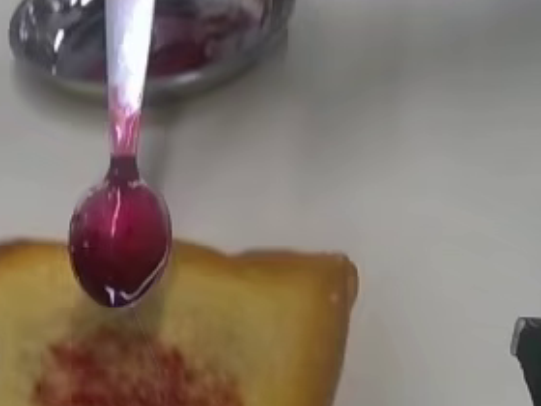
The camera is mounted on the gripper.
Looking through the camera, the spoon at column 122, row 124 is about 9.6 inches away.
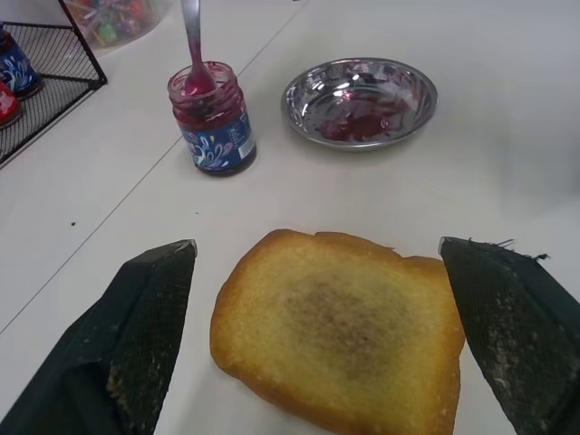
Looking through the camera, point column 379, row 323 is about 7.8 inches away.
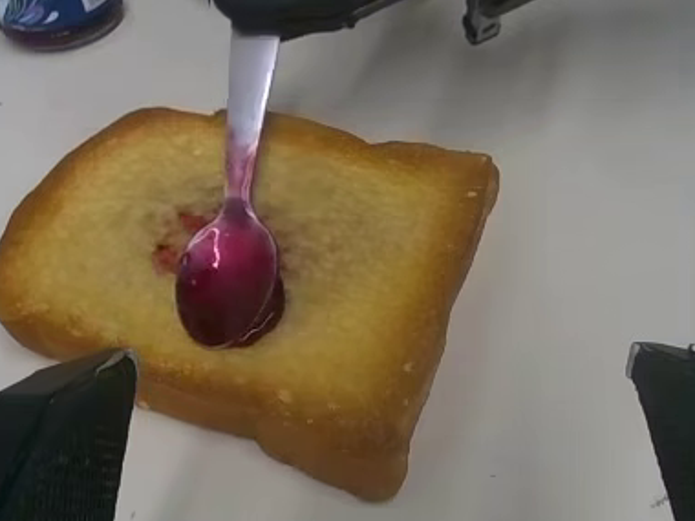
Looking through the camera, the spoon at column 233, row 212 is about 7.8 inches away.
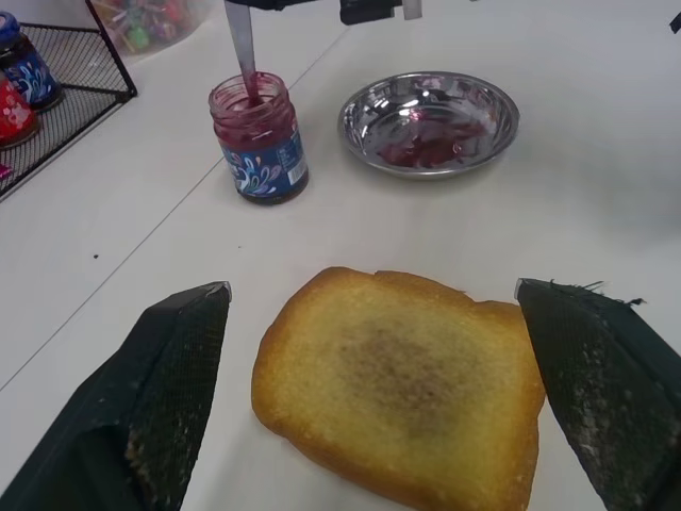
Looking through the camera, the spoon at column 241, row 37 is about 10.1 inches away.
